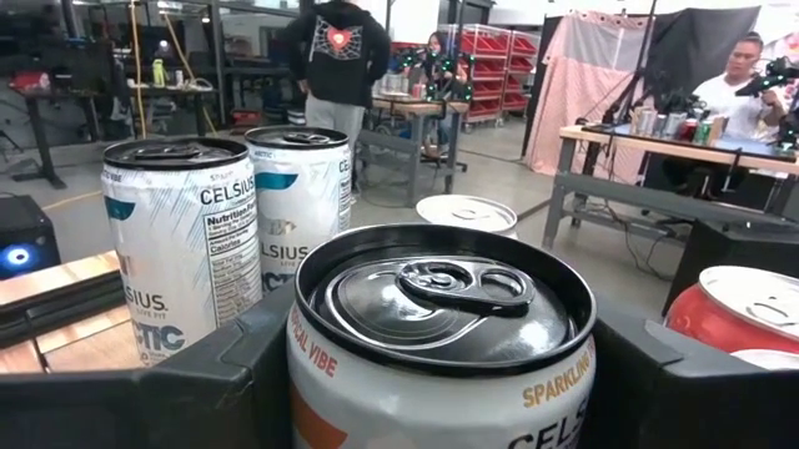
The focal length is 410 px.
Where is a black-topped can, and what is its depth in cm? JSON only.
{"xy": [442, 359], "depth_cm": 6.0}
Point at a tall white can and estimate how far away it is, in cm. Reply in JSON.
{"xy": [179, 182], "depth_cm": 14.7}
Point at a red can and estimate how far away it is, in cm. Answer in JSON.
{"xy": [737, 312], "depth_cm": 14.1}
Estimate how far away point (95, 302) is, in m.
0.538
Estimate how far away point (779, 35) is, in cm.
284.6
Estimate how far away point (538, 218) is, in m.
3.193
